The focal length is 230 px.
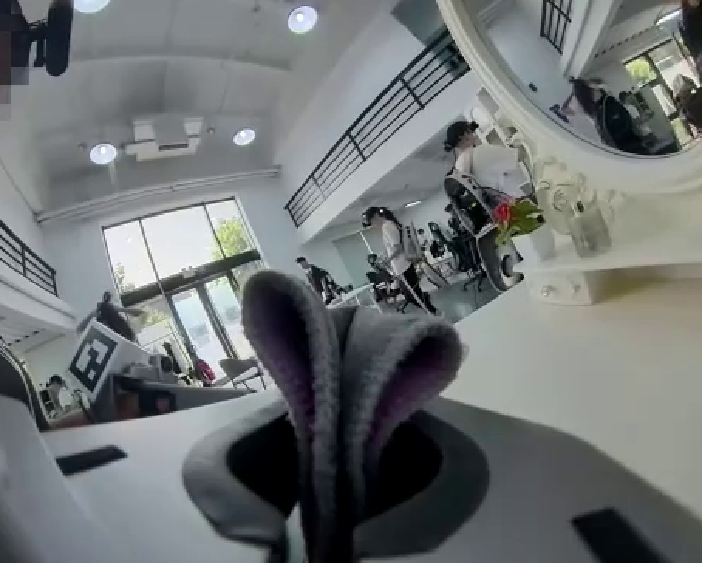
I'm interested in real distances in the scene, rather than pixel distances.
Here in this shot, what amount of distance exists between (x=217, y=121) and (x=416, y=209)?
5128 mm

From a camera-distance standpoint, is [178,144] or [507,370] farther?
[178,144]

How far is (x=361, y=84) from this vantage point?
3585mm

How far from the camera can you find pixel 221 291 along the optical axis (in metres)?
4.90

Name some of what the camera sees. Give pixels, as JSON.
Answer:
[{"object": "cloth", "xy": [337, 362]}, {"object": "tabletop", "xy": [648, 387]}]

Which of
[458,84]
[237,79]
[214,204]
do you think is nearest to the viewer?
[458,84]

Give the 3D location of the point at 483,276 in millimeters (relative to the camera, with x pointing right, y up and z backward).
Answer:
(1922, 63, -3170)

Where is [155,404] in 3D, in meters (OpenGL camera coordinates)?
(-0.179, -0.117, -0.164)

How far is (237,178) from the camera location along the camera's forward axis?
5157 mm

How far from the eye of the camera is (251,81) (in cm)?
352.7

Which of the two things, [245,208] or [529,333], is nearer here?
[529,333]

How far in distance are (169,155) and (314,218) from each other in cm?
363.8

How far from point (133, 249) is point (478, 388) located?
5.95m

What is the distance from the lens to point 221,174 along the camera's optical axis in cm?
476.7

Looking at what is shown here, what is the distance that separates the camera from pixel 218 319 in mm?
4731

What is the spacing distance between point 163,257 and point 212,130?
9.995ft

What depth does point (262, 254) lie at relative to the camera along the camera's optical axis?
17.644 ft

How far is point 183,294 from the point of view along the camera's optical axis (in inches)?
171.64
